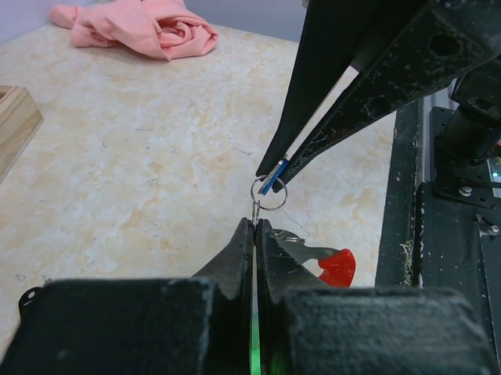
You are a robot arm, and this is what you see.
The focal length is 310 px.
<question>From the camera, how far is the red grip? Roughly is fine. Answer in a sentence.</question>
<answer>I'd say 174 mm.</answer>
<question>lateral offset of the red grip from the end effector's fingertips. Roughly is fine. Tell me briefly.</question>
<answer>Best guess: 48 mm right.</answer>
